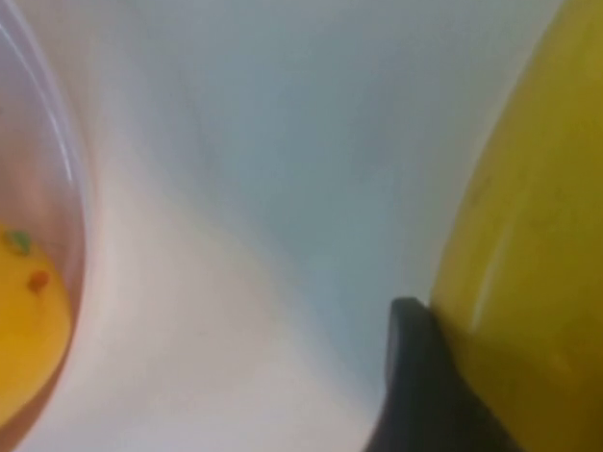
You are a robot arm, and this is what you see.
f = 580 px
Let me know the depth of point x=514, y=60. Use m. 0.146 meters
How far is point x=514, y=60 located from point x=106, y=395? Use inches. 5.7 inches
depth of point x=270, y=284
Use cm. 16.1 centimeters
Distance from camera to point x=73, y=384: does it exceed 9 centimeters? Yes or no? Yes
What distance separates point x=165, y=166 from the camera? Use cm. 15.7 centimeters
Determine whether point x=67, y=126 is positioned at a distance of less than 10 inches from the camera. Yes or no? Yes
